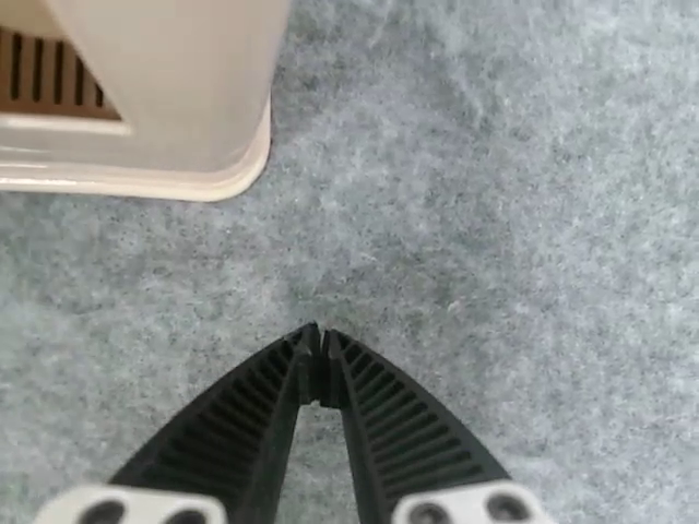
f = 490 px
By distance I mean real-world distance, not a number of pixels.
Compute the norm of the vector from the spot at pixel (163,337) to the spot at pixel (262,74).
Answer:
approximately 8.5 centimetres
Does the gap between the lens and the spot at pixel (615,227) exceed 11 centimetres? Return a boolean.
Answer:
true
which of the spot at pixel (16,322) and the spot at pixel (601,460) does the camera see from farther away
Answer:
the spot at pixel (601,460)
How far is the spot at pixel (262,74) from where the picture was taken?
Answer:
approximately 8.0 centimetres
What's the spatial distance between the spot at pixel (601,460) and the spot at pixel (615,227)?
Answer:
approximately 7.7 centimetres
i need the depth for the spot at pixel (413,217)
Answer:
approximately 15.3 centimetres
From the viewpoint of this shot, is the spot at pixel (163,337) under 7 centimetres away? Return a boolean.
Answer:
false
How far is the spot at pixel (16,322) away from the spot at pixel (413,217)?
Answer:
approximately 11.3 centimetres
